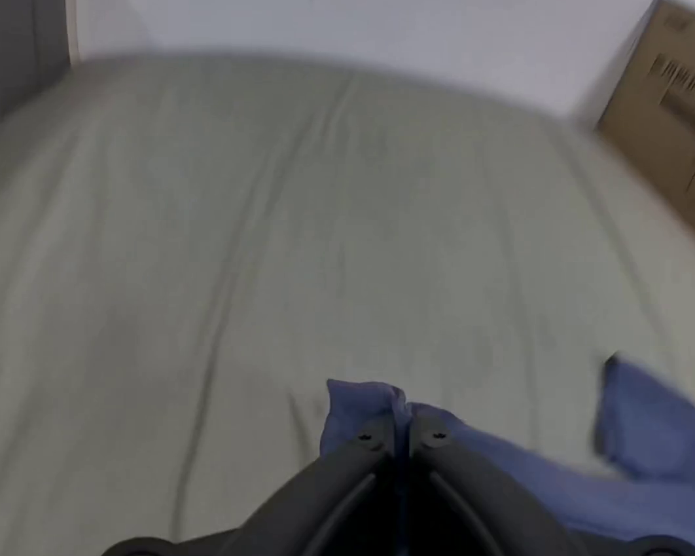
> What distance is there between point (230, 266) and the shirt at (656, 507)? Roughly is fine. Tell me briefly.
Best guess: 429 millimetres.
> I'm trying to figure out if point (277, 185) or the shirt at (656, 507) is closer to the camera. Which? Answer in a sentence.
The shirt at (656, 507) is nearer.
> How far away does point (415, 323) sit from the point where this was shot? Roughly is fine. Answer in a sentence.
It's roughly 311 millimetres from the lens.
